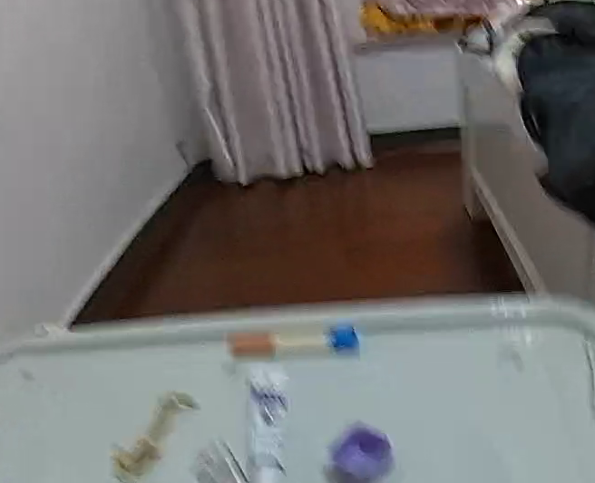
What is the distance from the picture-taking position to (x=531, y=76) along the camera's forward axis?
2.235 ft

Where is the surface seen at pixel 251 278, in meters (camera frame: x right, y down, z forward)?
(-0.119, 0.096, 1.452)

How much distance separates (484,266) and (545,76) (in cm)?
70.7

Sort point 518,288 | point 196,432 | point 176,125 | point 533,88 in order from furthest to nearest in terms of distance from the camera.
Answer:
1. point 176,125
2. point 518,288
3. point 533,88
4. point 196,432

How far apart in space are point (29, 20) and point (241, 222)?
0.942 meters

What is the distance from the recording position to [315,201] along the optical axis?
184.7 cm

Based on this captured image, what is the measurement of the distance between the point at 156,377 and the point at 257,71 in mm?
1573

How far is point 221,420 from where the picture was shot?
0.400m

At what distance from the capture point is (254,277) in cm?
145.0

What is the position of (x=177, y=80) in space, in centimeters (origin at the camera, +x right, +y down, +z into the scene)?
(-43.3, -60.1, 195.4)

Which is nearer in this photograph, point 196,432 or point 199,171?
point 196,432

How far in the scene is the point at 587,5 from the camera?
0.721 meters

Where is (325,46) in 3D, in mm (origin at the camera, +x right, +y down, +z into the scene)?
(89, -676, 1840)

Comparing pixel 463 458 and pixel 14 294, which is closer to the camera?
pixel 463 458

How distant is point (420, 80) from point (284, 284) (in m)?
1.052

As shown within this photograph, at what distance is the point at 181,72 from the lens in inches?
76.61

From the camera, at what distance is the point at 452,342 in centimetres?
43.3

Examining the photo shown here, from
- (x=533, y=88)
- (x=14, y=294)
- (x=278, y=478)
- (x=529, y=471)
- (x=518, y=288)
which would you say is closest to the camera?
(x=529, y=471)

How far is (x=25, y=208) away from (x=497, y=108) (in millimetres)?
953

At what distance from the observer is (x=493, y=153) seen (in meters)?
1.103

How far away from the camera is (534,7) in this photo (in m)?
0.861

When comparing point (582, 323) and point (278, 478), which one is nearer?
point (278, 478)

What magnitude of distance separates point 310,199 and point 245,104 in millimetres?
436
